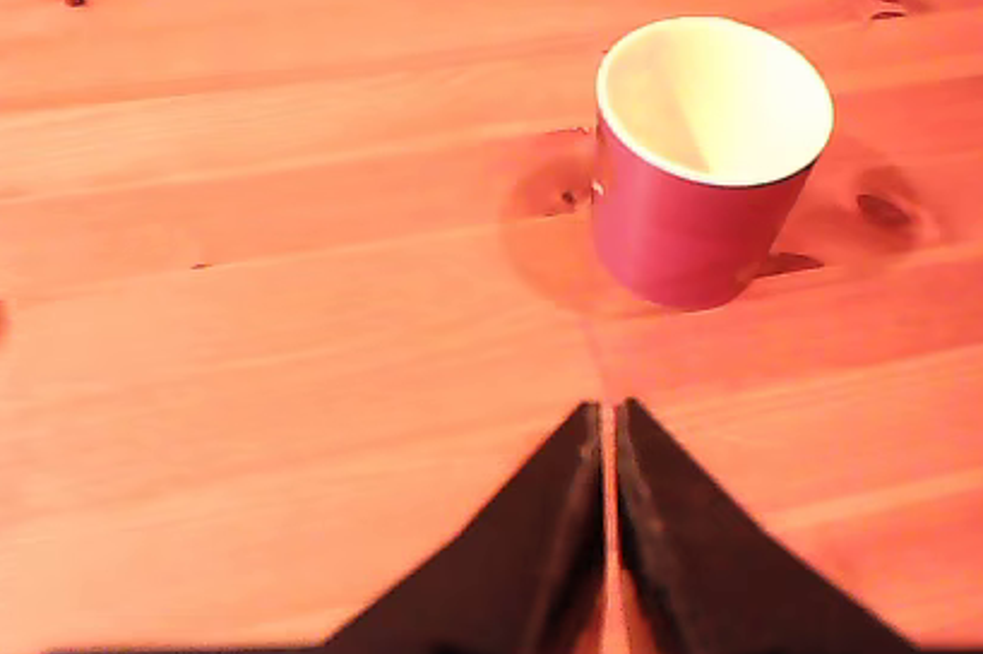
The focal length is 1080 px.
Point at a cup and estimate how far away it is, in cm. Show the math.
Position in the image: (712, 111)
Edge pixels: (621, 283), (752, 29)
Size in the image = √((752 − 621)² + (283 − 29)²) = 286 px
Physical size ≈ 10.8 cm
Depth = focal length × physical size ÷ size in the image = 1080 × 10.8 ÷ 286 = 40.8 cm
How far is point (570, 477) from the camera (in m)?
0.106
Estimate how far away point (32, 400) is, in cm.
36.6
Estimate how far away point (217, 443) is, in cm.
36.2
